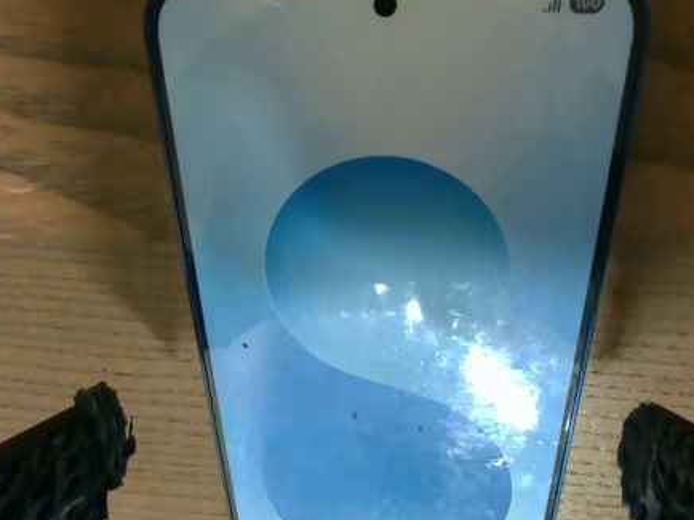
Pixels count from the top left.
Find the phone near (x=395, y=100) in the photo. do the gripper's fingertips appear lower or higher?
lower
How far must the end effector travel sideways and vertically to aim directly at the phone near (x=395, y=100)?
right: 0 in, up: 2 in
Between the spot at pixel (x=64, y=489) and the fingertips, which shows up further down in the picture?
the spot at pixel (x=64, y=489)
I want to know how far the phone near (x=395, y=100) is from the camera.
approx. 3 in
